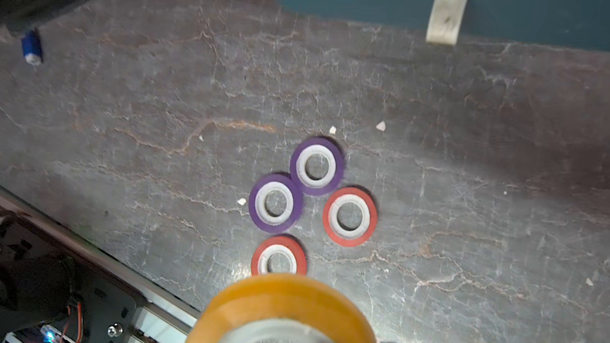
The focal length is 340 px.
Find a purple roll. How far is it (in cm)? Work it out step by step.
Location: (320, 146)
Endpoints: (290, 166), (344, 166)
Apparent size = 344 - 290 = 54 px
Physical size ≈ 5.4 cm
Distance from the camera = focal length × physical size / apparent size = 340 × 5.4 / 54 = 34.0 cm
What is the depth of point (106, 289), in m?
0.35
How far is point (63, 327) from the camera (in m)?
0.35
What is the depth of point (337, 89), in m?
0.34
